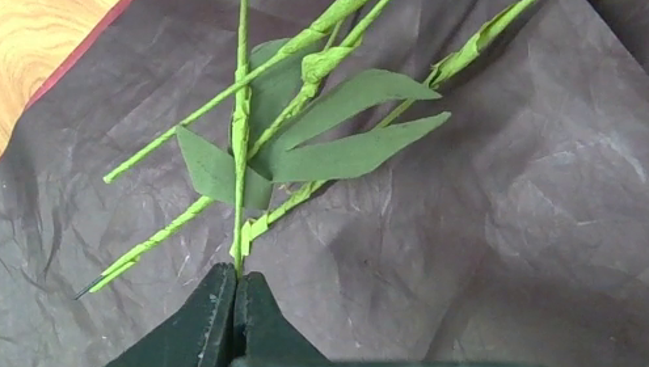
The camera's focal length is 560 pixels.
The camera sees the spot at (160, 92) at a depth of 19.7 centimeters.
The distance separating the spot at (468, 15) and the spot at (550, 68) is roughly 2.5 centimeters.
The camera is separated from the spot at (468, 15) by 14.7 centimeters.
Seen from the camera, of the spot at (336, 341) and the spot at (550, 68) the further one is the spot at (336, 341).
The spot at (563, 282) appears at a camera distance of 13.9 centimeters.
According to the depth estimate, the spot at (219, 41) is 18.6 centimeters from the camera.
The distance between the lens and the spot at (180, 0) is 19.0 centimeters.
